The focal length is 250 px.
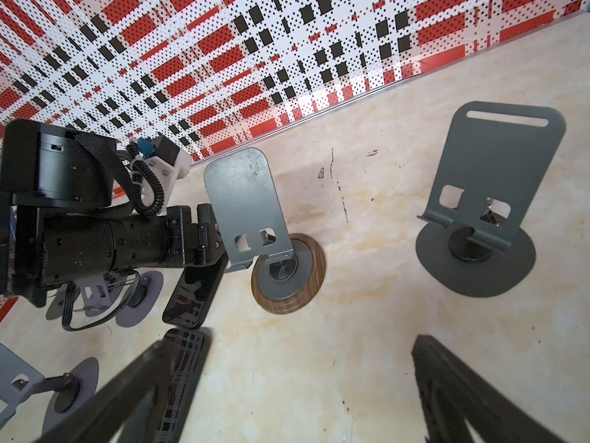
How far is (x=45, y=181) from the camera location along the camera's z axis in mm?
181

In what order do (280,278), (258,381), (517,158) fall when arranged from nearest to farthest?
(517,158)
(258,381)
(280,278)

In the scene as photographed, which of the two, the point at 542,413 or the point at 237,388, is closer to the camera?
the point at 542,413

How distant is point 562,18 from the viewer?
36.8 cm

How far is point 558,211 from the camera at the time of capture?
213 millimetres

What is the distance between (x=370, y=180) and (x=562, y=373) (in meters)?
0.225

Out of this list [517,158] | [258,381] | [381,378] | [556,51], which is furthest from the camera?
[556,51]

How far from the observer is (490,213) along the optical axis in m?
0.193

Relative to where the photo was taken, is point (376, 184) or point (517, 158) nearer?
point (517, 158)

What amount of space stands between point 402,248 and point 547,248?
0.353 ft

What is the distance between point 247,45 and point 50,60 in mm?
385

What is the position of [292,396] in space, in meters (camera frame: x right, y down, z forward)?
(-0.003, 0.142, 0.220)

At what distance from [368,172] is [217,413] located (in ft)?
0.989

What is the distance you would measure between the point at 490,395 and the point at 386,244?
203 millimetres

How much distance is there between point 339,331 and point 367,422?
0.064 meters

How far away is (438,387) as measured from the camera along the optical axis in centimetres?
8.1

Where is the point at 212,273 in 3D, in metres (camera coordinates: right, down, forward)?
(-0.112, 0.065, 0.341)

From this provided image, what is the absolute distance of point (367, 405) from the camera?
19.4cm

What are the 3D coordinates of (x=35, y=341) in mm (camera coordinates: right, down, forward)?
(-458, 197, 440)

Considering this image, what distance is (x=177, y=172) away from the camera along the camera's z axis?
30.6cm

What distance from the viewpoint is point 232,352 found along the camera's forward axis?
0.878 ft

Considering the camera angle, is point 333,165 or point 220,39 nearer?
point 333,165

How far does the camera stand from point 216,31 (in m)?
0.431
